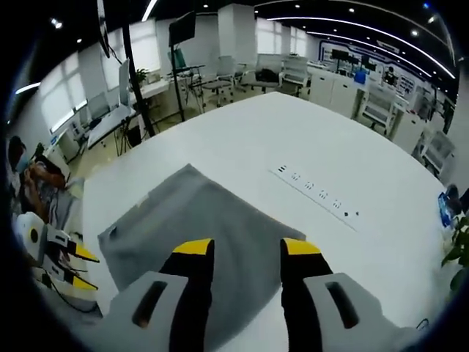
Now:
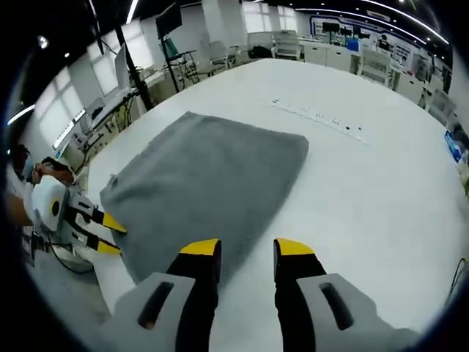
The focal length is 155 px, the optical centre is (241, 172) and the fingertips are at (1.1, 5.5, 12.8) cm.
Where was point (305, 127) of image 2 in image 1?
[306, 212]
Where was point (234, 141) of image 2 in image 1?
[233, 223]
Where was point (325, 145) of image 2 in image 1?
[322, 235]
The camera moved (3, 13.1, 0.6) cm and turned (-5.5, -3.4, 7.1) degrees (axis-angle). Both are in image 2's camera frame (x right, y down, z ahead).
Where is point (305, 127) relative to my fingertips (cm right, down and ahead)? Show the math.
Same point in image 1: (306, 212)
Lens distortion: too large to triangulate
Depth ≈ 28.5 cm
Right of the camera ≈ 13.0 cm
Down from the camera ≈ -8.9 cm
Offset = (right, down, depth) − fingertips = (13.0, -8.9, 28.5) − (1.1, 5.5, 12.8) = (11.9, -14.4, 15.7) cm
Between the fingers? no
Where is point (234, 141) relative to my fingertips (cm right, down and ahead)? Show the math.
Same point in image 1: (233, 223)
Lens distortion: small
Corrected for the turn = (233, 223) rotated by (5.5, 3.4, -7.1) degrees = (248, 207)
Parallax in y = 207 − 141 = 66 px
Pixels from centre = 207 − 172 = 35 px
Depth = (focal length × move down − pixels from centre × move ahead) / parallax = (155 × 13.1 − 35 × 0.6) / 66 = (2030.5 − 21) / 66 = 2009.5 / 66 = 30.4 cm
Right of the camera = (x − centre x) × depth / focal length = (234 − 241) × 30.4 / 155 = -1.4 cm
Down from the camera = (y − centre y) × depth / focal length = (141 − 172) × 30.4 / 155 = -6.1 cm
Offset = (right, down, depth) − fingertips = (-1.4, -6.1, 30.4) − (1.1, 5.5, 12.8) = (-2.5, -11.6, 17.6) cm
Between the fingers? no
